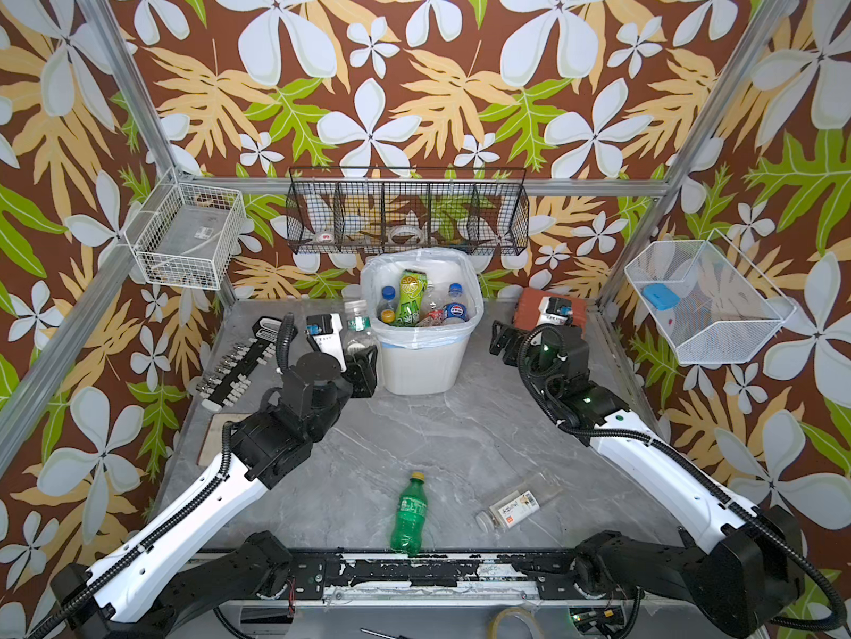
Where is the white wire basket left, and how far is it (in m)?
(185, 235), 0.863 m
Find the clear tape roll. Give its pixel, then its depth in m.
(401, 234), 0.998 m
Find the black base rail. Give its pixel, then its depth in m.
(593, 573), 0.662 m
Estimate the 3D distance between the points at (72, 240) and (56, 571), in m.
0.532
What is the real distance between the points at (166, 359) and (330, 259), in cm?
50.2
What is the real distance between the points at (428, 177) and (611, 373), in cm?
71.4
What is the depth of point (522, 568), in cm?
75.7
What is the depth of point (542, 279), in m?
1.198
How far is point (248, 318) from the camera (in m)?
1.215
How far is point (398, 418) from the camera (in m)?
0.977
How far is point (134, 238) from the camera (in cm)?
76.9
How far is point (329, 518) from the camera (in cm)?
83.1
